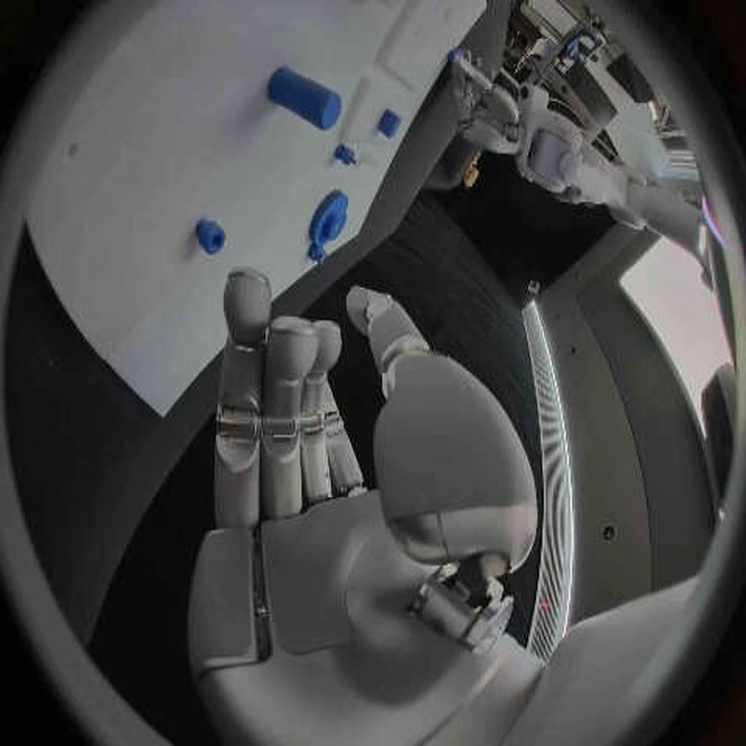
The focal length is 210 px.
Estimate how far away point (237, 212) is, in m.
0.108
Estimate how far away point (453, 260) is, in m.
1.567
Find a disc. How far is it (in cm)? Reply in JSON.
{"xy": [328, 223], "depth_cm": 21.6}
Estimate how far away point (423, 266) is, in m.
1.282
